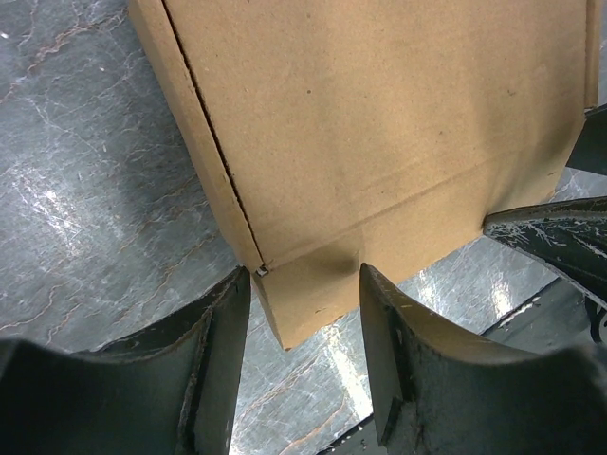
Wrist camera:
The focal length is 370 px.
Does reaching the plain brown cardboard paper box near (357, 132) mean moving the hand left or right?
[A] left
[B] right
[B] right
Need depth of the plain brown cardboard paper box near (357, 132) from the camera.
[A] 13 centimeters
[B] 19 centimeters
[C] 9 centimeters
[D] 6 centimeters
[A] 13 centimeters
